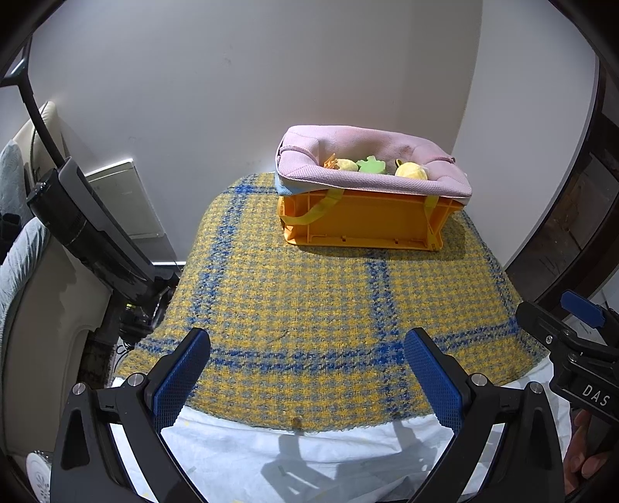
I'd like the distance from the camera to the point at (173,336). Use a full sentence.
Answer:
The point at (173,336) is at a depth of 27.2 cm.
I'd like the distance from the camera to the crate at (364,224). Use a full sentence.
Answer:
The crate at (364,224) is at a depth of 35.7 cm.
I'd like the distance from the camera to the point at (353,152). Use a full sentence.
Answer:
The point at (353,152) is at a depth of 43.0 cm.
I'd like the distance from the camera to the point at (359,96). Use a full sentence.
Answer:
The point at (359,96) is at a depth of 46.1 cm.
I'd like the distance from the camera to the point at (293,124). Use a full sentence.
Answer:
The point at (293,124) is at a depth of 48.9 cm.
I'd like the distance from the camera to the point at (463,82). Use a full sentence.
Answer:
The point at (463,82) is at a depth of 37.3 cm.
